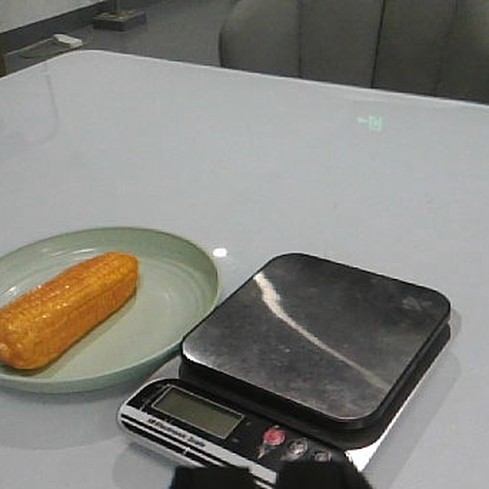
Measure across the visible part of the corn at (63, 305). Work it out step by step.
Physical size ~ 4.6 cm
Edge pixels: (48, 280), (82, 337)
Size in the image = sqrt((82 - 48)**2 + (337 - 280)**2) = 66 px
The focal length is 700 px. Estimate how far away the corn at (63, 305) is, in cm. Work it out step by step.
Distance = focal length * physical size / size in the image = 700 * 4.6 / 66 = 48.8 cm
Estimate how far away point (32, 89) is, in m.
0.999
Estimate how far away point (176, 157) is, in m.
0.776
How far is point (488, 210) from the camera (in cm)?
63.3
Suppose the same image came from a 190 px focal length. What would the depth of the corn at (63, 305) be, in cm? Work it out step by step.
Distance = focal length * physical size / size in the image = 190 * 4.6 / 66 = 13.2 cm
